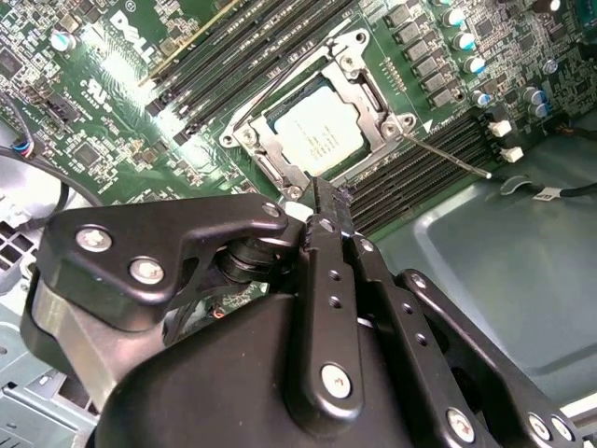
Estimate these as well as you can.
**Question:** whats closer to the camera pixel (x=48, y=353) or the thin metal locking lever near (x=450, y=155)
**Answer:** pixel (x=48, y=353)

**Question:** What depth does the camera see the cpu cover near (x=372, y=92) at in centimeters?
**Answer:** 20.9

**Question:** Checking: how far is pixel (x=62, y=53) from my camera right now in centimeters?
**Answer:** 19.5

**Question:** What distance separates pixel (x=414, y=16) from the thin metal locking lever near (x=450, y=155) in centimeters?
**Answer:** 8.4

**Question:** What's the length of the vector from the cpu cover near (x=372, y=92) to pixel (x=62, y=53) in centimeters?
**Answer:** 16.9

**Question:** distance pixel (x=423, y=108) and pixel (x=454, y=158)
Give it in centimeters.
**Answer:** 3.9

